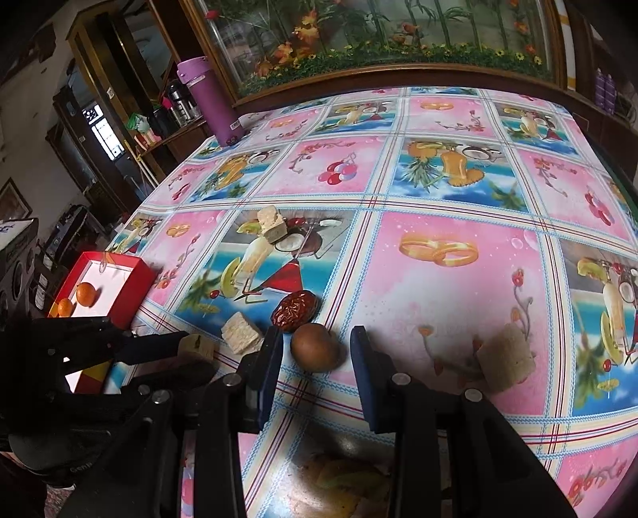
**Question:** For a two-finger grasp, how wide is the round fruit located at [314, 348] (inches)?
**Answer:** Roughly 0.8 inches.

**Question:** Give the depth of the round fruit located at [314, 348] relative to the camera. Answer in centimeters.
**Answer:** 11.0 centimeters or so.

